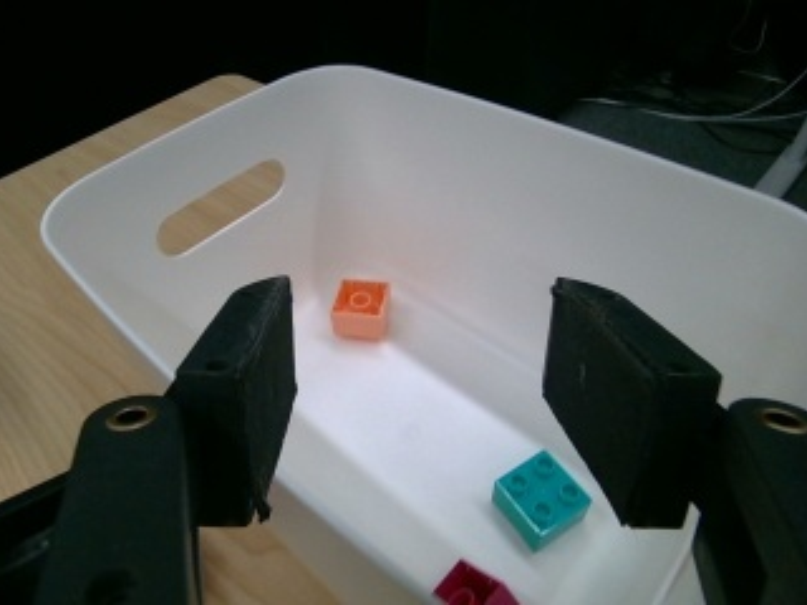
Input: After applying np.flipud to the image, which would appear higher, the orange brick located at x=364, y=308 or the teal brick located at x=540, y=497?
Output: the teal brick
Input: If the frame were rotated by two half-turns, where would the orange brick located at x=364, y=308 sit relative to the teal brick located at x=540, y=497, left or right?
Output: left
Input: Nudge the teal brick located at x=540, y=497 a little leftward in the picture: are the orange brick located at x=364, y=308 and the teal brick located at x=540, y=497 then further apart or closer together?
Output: closer together
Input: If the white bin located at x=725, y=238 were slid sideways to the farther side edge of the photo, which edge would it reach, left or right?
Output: left
